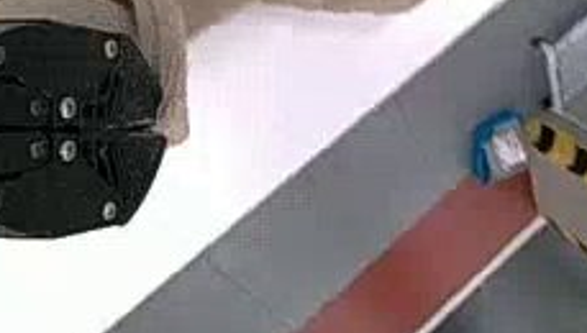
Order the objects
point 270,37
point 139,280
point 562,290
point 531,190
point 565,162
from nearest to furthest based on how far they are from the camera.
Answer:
point 270,37 → point 139,280 → point 565,162 → point 531,190 → point 562,290

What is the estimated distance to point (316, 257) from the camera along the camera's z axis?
2.145 m

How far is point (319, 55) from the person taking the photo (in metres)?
0.589

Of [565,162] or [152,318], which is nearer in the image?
[152,318]

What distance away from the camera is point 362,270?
93.11 inches

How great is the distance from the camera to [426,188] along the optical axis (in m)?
2.272

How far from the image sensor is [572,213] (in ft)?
8.328

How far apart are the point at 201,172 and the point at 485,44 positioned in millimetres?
1655

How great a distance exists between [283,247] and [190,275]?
0.338 metres

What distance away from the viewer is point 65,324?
0.616 meters

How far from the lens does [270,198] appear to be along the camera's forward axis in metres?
1.830

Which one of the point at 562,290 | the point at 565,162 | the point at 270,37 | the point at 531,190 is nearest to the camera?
the point at 270,37

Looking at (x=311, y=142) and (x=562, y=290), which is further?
(x=562, y=290)

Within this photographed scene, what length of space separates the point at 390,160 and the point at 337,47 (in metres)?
1.494

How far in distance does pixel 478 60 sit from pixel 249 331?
1.336m

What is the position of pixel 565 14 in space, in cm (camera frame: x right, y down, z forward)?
(110.3, -61.8, 211.8)

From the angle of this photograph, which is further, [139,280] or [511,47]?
[511,47]

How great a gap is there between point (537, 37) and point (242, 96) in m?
1.894

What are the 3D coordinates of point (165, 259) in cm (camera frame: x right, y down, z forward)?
(-13.8, 10.1, 63.7)

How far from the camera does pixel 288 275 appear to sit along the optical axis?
83.04 inches

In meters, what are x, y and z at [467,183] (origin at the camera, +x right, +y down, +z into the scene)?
(0.778, 0.074, 2.424)

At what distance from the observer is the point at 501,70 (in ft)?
6.897

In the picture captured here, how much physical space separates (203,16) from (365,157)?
1536 mm
